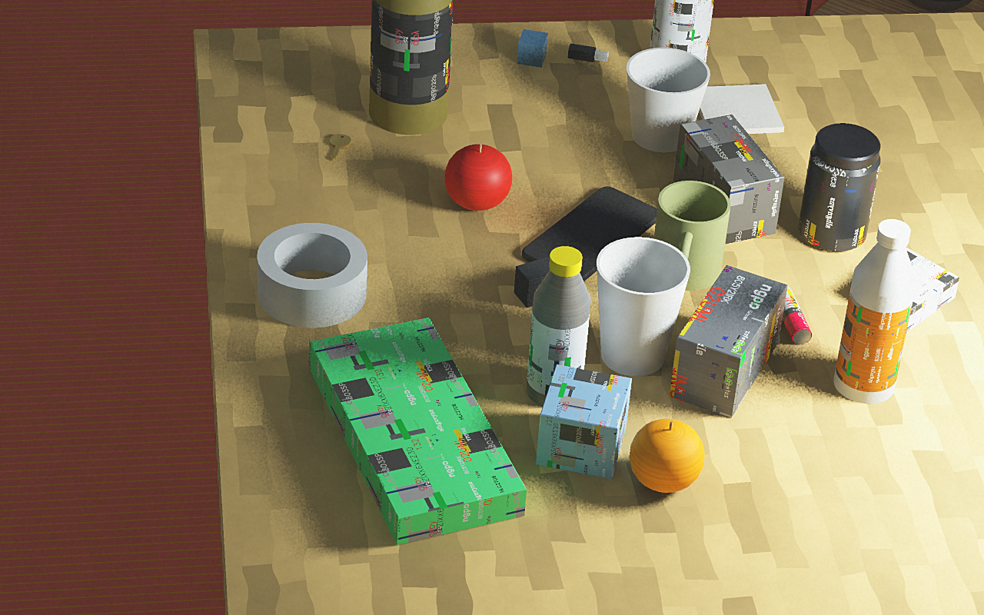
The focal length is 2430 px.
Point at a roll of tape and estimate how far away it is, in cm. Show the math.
Pixel: (312, 294)
Edges: (257, 275), (366, 275)
Apparent span = 366 - 257 = 109 px
Actual span ≈ 10.7 cm
Distance from the camera = focal length * actual span / apparent span = 2430 * 10.7 / 109 = 238.5 cm
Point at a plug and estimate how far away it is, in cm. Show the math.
Pixel: (586, 53)
Edges: (568, 50), (607, 56)
Apparent span = sqrt((607 - 568)^2 + (56 - 50)^2) = 39 px
Actual span ≈ 4.6 cm
Distance from the camera = focal length * actual span / apparent span = 2430 * 4.6 / 39 = 286.6 cm
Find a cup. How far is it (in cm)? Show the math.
Pixel: (664, 94)
Edges: (668, 48), (668, 151)
Apparent span = 151 - 48 = 103 px
Actual span ≈ 11.7 cm
Distance from the camera = focal length * actual span / apparent span = 2430 * 11.7 / 103 = 276.0 cm
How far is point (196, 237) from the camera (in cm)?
373.7
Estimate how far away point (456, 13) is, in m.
4.281
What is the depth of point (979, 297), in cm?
250.8
